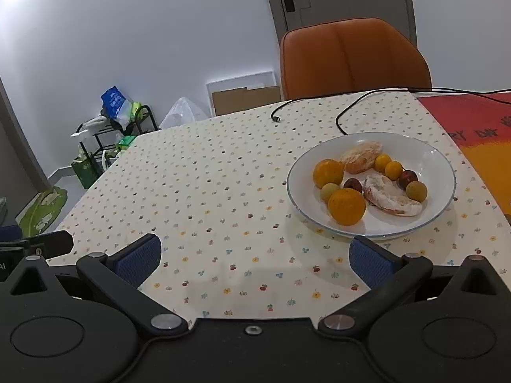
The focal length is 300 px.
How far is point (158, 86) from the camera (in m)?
1.935
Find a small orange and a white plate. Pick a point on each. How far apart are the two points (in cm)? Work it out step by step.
Small orange: at (329, 171), depth ≈ 35.9 cm
White plate: at (415, 154), depth ≈ 35.6 cm
Difference across the image ≈ 12.6 cm
Depth difference = 35.9 − 35.6 = 0.3 cm
Distance = √(difference across the image² + depth difference²) = √(12.6² + 0.3²) = 12.6 cm
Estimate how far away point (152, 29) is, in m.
1.722
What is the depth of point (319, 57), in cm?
75.1
